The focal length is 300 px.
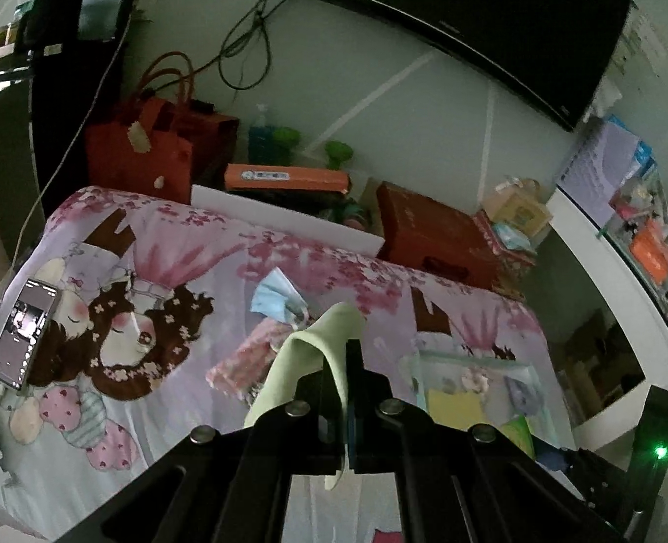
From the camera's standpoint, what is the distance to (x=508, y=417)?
0.419 m

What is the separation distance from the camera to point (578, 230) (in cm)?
67.2

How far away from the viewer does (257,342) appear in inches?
13.35

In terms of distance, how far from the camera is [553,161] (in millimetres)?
751

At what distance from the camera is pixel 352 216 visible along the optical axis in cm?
75.6

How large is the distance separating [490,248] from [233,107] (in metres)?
0.818

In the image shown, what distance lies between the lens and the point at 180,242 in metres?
0.458

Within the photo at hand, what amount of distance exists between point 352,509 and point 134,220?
549mm

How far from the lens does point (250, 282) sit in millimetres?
458

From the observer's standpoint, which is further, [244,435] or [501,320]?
[501,320]

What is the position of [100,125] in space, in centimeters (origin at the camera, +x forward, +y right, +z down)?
(42.5, -47.6, -29.8)

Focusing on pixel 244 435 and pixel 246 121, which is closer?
pixel 244 435

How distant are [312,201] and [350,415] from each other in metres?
0.565

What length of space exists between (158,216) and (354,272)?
38.1 centimetres

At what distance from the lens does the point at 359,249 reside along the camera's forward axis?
0.621m

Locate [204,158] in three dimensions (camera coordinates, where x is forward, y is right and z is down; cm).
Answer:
(55.4, -26.8, -23.2)

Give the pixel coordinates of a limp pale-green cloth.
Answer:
[311,351]
